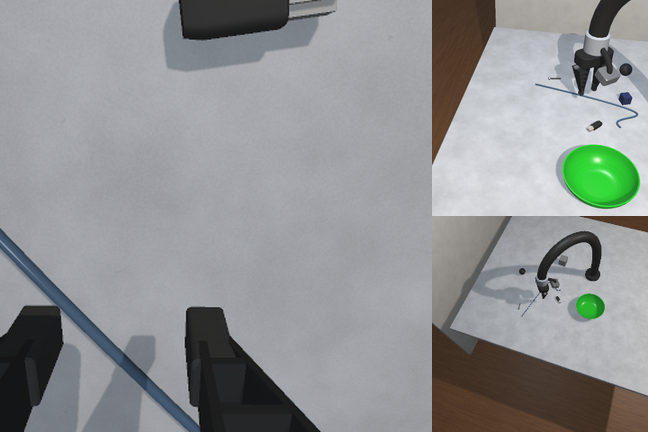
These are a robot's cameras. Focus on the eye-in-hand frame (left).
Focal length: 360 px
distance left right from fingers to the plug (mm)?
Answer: Right by 35 millimetres.
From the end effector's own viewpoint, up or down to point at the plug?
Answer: Up.
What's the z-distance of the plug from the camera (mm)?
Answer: Approximately 104 millimetres.
